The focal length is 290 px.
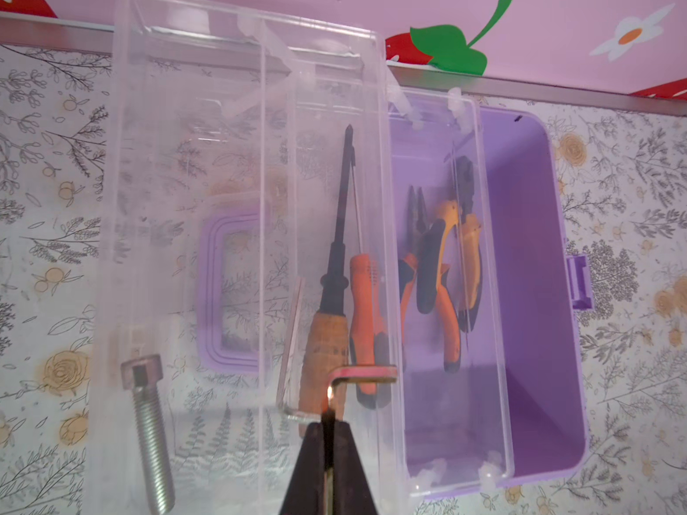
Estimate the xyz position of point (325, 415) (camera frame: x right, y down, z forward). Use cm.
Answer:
(-0.6, 4.6, 9.0)

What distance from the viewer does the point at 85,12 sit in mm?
254

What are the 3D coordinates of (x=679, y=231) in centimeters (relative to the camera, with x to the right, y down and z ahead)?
(42.5, -3.0, 39.8)

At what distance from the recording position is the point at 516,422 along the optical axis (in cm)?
27.1

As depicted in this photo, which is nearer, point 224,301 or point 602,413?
point 224,301

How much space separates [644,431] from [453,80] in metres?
0.424

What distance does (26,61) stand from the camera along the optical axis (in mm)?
230

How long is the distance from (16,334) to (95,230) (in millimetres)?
86

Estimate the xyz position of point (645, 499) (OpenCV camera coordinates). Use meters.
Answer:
(0.321, 0.240, 0.320)

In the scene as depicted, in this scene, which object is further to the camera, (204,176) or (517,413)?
(517,413)

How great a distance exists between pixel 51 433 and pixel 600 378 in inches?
19.94

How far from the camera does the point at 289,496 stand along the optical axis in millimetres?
62

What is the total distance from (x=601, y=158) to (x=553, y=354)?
272mm

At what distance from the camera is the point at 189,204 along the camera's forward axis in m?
0.245

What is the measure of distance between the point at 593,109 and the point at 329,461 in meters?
0.497

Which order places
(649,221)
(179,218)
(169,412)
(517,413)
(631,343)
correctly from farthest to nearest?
1. (649,221)
2. (631,343)
3. (517,413)
4. (179,218)
5. (169,412)

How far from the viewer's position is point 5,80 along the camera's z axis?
22.4cm

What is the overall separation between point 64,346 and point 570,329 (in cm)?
38.7

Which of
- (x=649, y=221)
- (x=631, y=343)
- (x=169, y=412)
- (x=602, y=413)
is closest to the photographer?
(x=169, y=412)

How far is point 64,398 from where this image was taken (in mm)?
201

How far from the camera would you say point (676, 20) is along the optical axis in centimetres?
33.7

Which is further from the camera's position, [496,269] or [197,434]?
[496,269]

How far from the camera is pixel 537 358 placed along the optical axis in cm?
26.3
